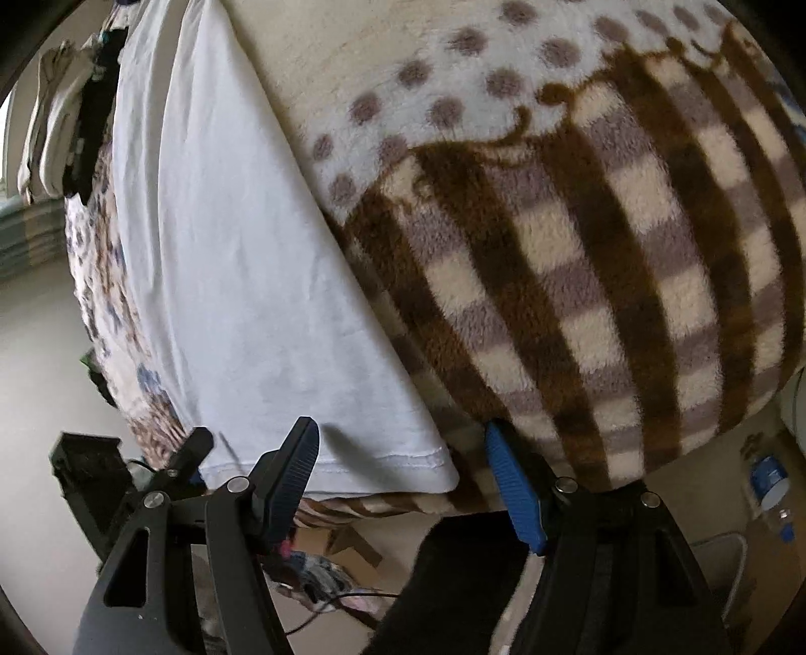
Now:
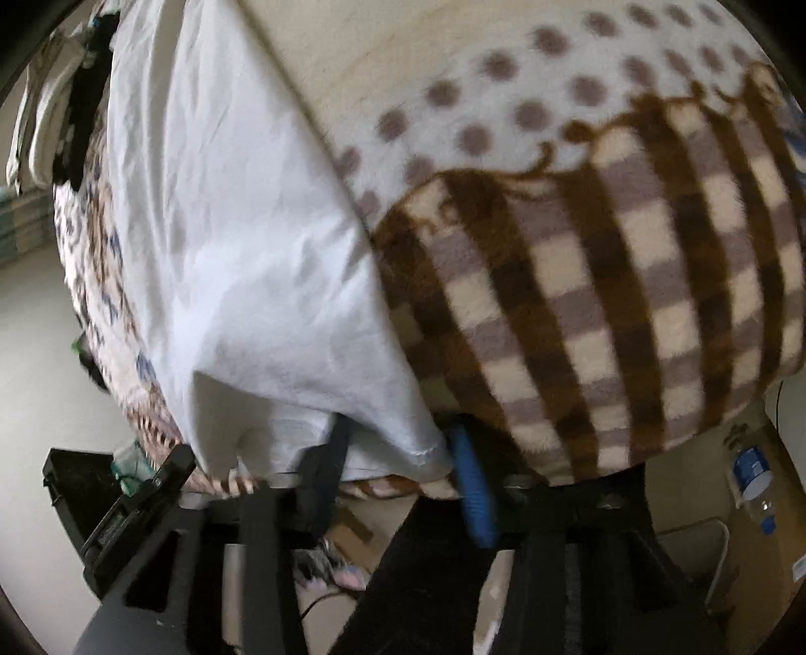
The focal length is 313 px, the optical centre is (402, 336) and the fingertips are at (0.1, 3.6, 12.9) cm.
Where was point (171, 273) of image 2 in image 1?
[165, 280]
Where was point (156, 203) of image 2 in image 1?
[152, 212]
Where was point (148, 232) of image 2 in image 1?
[144, 240]
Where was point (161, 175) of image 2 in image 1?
[157, 185]
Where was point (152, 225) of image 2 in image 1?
[148, 234]
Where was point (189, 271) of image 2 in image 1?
[181, 276]
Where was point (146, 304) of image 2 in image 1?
[145, 312]
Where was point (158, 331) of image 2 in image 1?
[156, 339]
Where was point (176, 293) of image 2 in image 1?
[171, 300]
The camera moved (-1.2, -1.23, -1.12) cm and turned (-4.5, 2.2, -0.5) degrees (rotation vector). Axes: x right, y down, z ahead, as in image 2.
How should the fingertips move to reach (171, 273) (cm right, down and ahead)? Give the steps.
In image 1: (165, 280)
Lens distortion: too large to triangulate
Depth by eye ≈ 15.4 cm
Right of the camera ≈ -14.6 cm
Down from the camera ≈ -3.9 cm
Offset = (right, down, depth) - fingertips = (-14.6, -3.9, 15.4) - (0.1, 3.6, 12.9) = (-14.7, -7.5, 2.5) cm
Between the fingers? no
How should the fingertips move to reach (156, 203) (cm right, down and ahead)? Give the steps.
In image 1: (152, 212)
Lens distortion: too large to triangulate
Depth by eye ≈ 14.3 cm
Right of the camera ≈ -16.2 cm
Down from the camera ≈ -8.8 cm
Offset = (right, down, depth) - fingertips = (-16.2, -8.8, 14.3) - (0.1, 3.6, 12.9) = (-16.3, -12.4, 1.4) cm
Between the fingers? no
